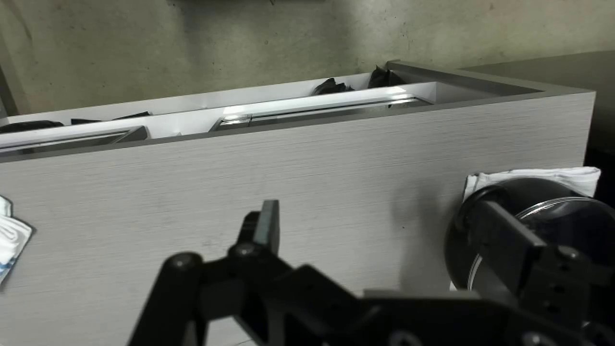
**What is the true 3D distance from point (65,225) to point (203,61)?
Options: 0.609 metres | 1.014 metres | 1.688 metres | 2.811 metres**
1.014 metres

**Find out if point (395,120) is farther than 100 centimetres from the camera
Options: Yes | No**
No

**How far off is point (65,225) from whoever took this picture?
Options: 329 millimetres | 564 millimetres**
564 millimetres

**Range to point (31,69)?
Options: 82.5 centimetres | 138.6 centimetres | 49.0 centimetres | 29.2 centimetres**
138.6 centimetres

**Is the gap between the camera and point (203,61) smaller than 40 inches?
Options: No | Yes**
No

